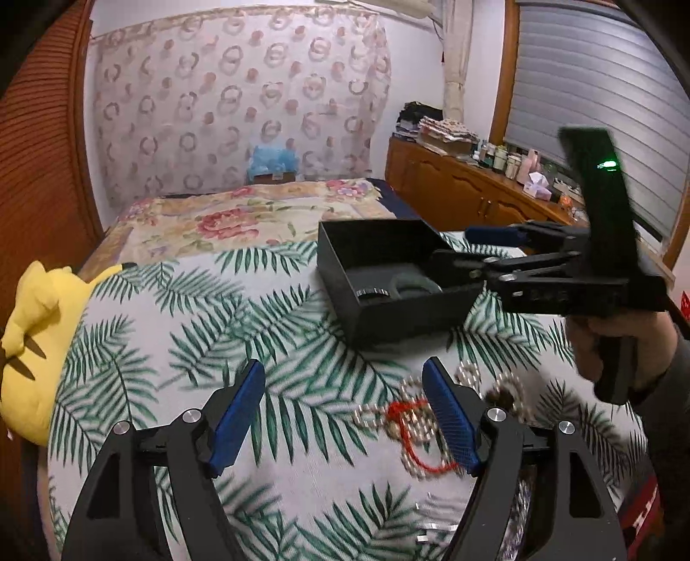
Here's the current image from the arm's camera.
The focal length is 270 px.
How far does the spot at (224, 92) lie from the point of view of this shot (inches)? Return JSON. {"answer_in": 52.0}
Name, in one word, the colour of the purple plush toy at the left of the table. Yellow
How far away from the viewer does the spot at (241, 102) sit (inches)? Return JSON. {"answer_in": 55.9}
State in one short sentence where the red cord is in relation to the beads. The red cord is on top of the beaded strands.
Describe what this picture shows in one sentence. A table covered with a leaf-patterned cloth holds an open black box and a pile of beaded strands, with a hand-held gripper at the right and a bed behind.
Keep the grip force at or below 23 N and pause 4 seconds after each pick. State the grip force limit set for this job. 23 N
